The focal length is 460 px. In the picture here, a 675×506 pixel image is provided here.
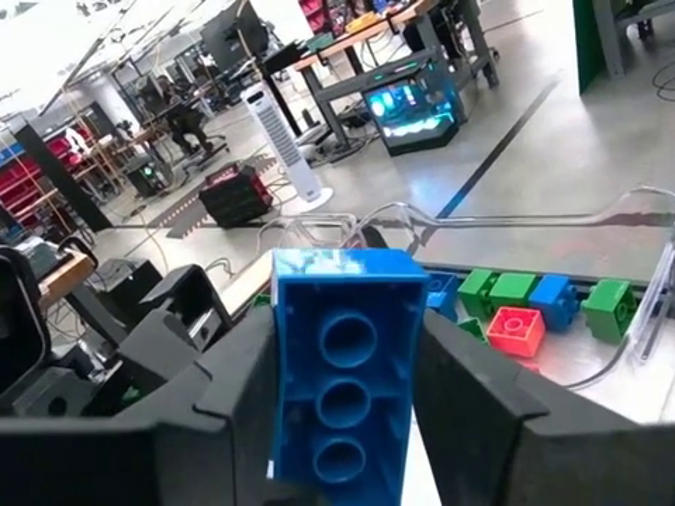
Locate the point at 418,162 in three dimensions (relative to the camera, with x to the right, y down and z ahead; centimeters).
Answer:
(55.2, -62.9, 321.6)

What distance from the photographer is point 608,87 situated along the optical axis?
2.750 meters

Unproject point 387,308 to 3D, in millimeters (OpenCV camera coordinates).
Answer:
(11, 12, 100)

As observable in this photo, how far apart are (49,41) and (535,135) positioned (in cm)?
459.8

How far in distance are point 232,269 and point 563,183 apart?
2017mm

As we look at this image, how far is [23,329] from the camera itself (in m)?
0.144

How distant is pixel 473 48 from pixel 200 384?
432.5cm

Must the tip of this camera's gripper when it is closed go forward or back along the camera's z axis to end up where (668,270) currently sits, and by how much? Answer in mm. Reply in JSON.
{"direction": "forward", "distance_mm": 151}

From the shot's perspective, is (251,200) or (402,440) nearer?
(402,440)

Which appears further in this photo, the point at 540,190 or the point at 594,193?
the point at 540,190

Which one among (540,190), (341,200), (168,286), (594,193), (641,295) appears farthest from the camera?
(341,200)

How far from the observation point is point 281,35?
4.238 meters

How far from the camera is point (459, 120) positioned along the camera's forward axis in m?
3.352

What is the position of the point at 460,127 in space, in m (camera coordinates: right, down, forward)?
(0.879, -0.909, 3.369)

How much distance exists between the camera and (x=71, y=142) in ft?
15.222

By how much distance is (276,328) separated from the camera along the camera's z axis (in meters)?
0.093

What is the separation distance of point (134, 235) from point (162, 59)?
1.978m

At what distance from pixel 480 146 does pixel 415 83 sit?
27.62 inches

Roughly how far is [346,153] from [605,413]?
403.9 cm

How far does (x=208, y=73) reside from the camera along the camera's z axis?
504.6 centimetres

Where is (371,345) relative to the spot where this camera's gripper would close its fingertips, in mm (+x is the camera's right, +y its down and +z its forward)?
(6, 1, -12)

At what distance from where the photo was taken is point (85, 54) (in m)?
4.532

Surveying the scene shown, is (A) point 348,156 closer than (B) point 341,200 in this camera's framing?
No

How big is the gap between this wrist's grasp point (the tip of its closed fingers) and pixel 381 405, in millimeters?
19

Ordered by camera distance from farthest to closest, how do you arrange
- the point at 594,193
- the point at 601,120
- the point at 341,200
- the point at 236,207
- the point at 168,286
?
the point at 236,207 > the point at 341,200 > the point at 601,120 > the point at 594,193 > the point at 168,286

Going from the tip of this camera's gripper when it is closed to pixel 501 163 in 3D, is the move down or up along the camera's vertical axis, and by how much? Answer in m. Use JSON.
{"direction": "up", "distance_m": 0.514}

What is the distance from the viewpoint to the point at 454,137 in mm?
3274
